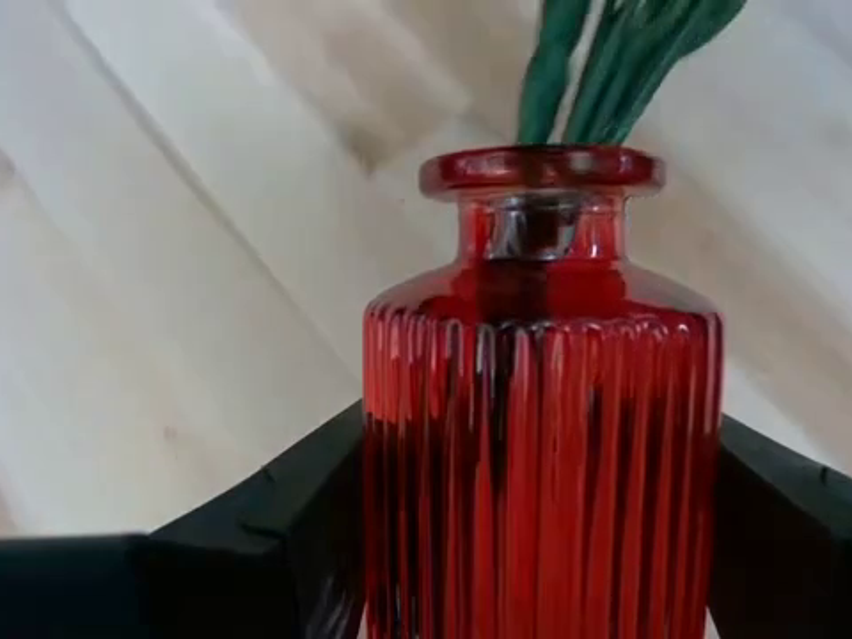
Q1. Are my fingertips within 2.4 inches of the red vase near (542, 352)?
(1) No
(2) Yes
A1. 2

